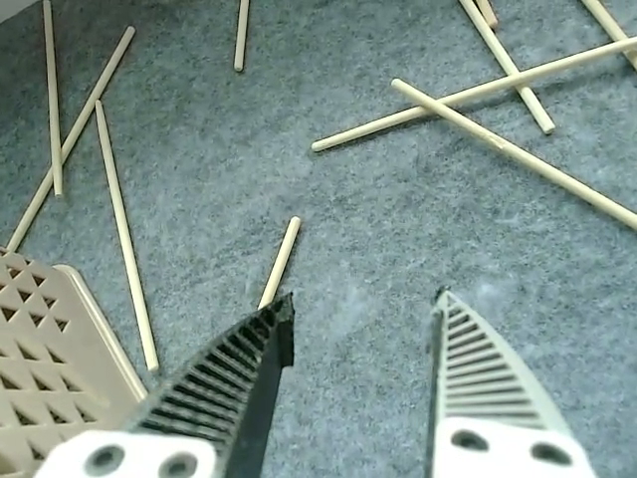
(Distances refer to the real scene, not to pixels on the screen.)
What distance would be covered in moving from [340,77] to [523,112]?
0.101m

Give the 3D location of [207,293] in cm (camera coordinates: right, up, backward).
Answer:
(-5.3, -3.1, -23.5)

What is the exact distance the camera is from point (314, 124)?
25.8 centimetres

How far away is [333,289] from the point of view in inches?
8.95

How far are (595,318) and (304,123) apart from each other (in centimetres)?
17.5

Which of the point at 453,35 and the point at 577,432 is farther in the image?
the point at 453,35

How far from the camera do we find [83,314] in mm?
240

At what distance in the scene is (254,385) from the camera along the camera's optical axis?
0.096m

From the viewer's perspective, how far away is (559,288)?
0.692ft

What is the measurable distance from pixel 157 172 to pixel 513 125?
0.197 metres

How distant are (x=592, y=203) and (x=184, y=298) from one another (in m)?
0.208

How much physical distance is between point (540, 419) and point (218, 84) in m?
0.248

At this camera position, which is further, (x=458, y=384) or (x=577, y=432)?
(x=577, y=432)

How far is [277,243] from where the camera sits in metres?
0.240

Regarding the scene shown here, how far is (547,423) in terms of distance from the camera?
0.262ft

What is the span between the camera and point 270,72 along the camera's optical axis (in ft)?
0.896

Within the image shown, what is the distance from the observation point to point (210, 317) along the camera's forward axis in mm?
230

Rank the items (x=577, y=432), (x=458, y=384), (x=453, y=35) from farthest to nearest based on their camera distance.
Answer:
(x=453, y=35), (x=577, y=432), (x=458, y=384)

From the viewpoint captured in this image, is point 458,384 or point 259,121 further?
point 259,121

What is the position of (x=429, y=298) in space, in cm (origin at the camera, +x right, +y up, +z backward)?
(5.8, -3.1, -21.9)

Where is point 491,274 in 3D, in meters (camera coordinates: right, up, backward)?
(0.087, -0.019, -0.217)

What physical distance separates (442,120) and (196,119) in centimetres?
14.0

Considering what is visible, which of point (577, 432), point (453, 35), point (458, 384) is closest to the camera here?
point (458, 384)
